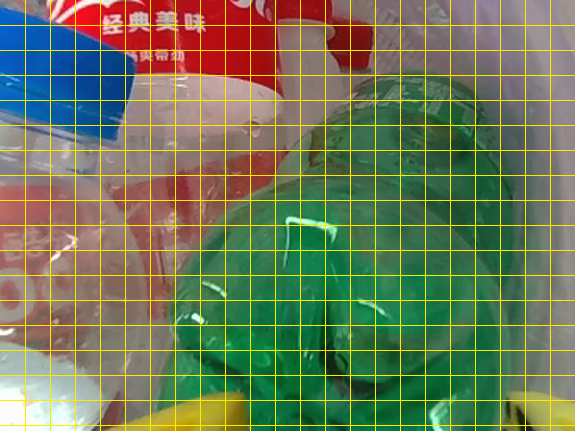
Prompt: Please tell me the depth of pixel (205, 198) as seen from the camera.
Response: ~16.1 centimeters.

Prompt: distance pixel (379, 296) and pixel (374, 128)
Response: ~5.9 centimeters.

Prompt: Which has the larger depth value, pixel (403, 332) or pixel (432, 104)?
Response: Pixel (432, 104).

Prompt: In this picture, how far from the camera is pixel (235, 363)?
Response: ~10.0 centimeters.

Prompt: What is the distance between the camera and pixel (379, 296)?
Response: ~10.0 centimeters.

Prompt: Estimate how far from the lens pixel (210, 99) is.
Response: ~15.8 centimeters.

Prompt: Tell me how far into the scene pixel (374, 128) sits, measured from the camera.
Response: ~14.8 centimeters.

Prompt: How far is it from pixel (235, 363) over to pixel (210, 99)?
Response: ~7.9 centimeters.

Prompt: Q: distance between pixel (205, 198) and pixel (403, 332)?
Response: ~7.7 centimeters.

